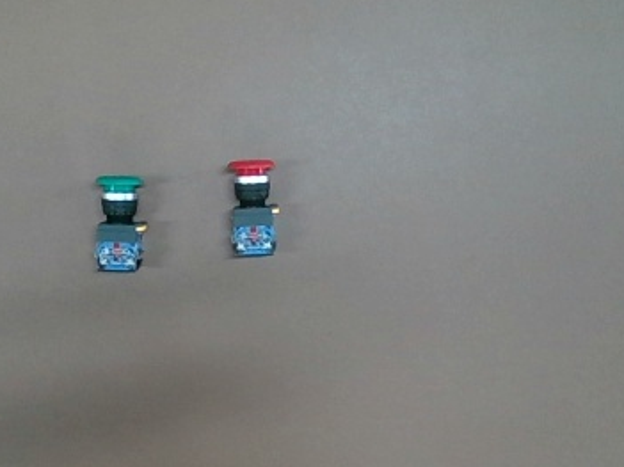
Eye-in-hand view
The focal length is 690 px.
<question>Would the point at (219,84) be more than 10 inches from the camera in this shot?</question>
<answer>yes</answer>
<question>Would the point at (432,345) be more than 40 inches from the camera in this shot?</question>
<answer>no</answer>
<question>Would the point at (228,103) be more than 10 inches from the camera in this shot?</question>
<answer>yes</answer>
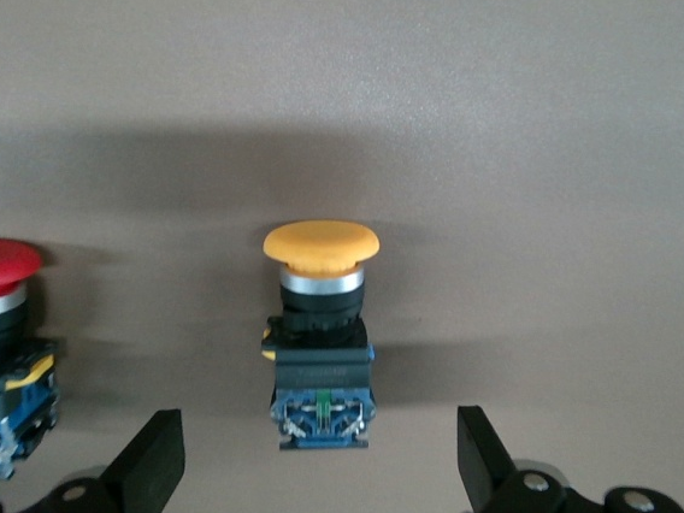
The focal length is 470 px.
<question>Would the point at (48,229) be more than 4 inches from the camera in this shot?</question>
<answer>yes</answer>
<question>Would the point at (389,92) be more than 3.7 inches from the camera in this shot?</question>
<answer>yes</answer>
<question>Would the point at (399,366) be more than 20 inches from the camera in this shot?</question>
<answer>no</answer>
